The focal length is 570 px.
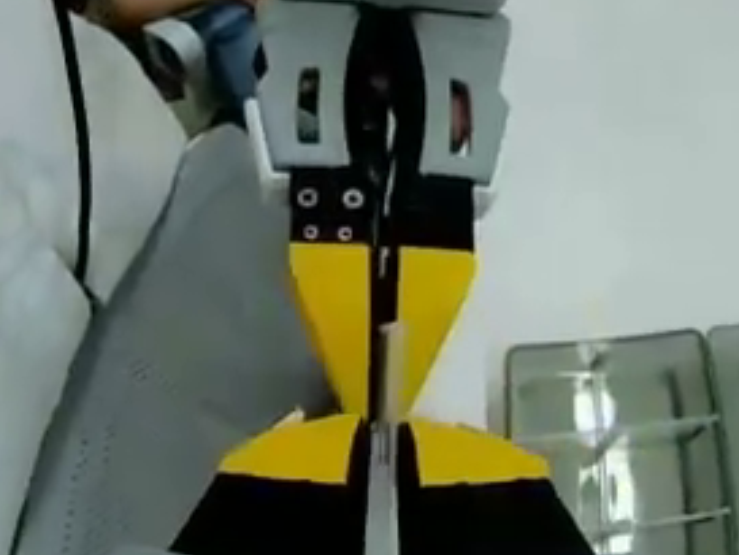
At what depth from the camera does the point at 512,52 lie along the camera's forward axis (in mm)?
492

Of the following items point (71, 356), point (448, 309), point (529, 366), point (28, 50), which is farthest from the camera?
point (529, 366)

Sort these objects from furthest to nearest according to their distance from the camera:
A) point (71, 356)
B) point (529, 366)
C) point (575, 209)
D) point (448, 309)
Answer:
1. point (575, 209)
2. point (529, 366)
3. point (71, 356)
4. point (448, 309)

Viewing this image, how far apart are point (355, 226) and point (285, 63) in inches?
2.16

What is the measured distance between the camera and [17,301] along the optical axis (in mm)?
184

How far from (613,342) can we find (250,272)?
0.677 ft

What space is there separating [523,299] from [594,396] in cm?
8.2

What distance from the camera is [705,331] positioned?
0.329 m

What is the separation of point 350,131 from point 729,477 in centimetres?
25.8

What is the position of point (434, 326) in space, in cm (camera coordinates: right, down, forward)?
(1.7, 1.3, 15.0)

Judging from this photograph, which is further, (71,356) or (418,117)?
(71,356)

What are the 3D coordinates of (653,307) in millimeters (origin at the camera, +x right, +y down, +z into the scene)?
(186, 26, 346)

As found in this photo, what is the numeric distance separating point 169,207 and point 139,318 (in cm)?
5.8

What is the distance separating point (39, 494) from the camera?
0.210 meters

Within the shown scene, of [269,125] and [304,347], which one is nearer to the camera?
[269,125]

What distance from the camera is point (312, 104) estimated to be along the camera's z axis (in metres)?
0.158

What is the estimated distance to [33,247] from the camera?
0.615ft

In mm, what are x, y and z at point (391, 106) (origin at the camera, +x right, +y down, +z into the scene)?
(7, -53, 172)

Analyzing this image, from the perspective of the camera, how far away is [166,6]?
95.7 centimetres

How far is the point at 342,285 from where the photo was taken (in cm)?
14.2

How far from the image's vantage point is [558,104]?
448 millimetres

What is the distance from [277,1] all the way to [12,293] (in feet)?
0.464

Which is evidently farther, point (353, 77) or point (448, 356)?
point (448, 356)
